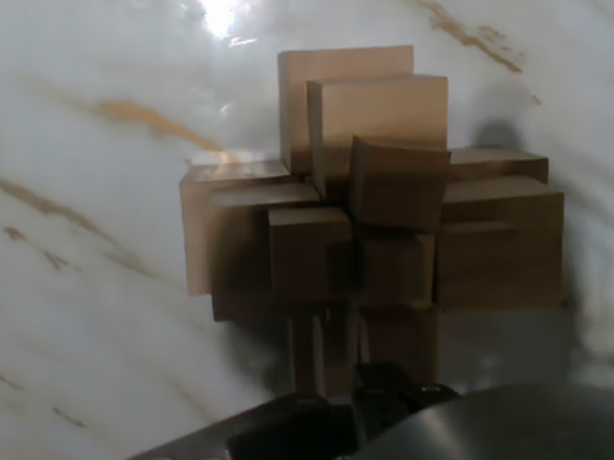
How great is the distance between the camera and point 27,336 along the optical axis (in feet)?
1.234

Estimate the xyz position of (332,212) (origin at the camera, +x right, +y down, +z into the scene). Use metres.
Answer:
(0.010, -0.007, 0.249)

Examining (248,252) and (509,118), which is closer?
(248,252)

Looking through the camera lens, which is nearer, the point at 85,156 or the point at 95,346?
the point at 85,156

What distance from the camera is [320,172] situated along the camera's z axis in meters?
0.273

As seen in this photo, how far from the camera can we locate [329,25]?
13.88 inches

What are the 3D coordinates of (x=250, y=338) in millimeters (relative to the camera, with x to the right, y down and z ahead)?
(-34, 66, 391)

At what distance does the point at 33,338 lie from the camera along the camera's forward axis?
1.237 feet

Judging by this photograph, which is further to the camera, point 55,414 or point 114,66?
point 55,414

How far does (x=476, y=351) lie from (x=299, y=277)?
0.679ft

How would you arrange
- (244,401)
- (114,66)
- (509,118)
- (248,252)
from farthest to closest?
1. (244,401)
2. (509,118)
3. (114,66)
4. (248,252)

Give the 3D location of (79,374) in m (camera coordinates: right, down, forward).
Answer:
(-0.137, 0.087, 0.385)

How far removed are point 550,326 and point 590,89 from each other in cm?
14.1

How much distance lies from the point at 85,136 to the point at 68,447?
193 mm

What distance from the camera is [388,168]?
0.764ft

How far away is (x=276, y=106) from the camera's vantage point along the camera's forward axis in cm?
36.1

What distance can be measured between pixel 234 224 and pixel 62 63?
0.517 ft

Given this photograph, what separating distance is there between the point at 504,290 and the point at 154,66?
8.47 inches

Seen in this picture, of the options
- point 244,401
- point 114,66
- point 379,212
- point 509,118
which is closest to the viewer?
point 379,212

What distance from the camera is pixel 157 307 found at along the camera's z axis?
1.248ft

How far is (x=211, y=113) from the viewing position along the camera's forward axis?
0.358m

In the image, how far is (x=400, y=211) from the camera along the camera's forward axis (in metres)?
0.237
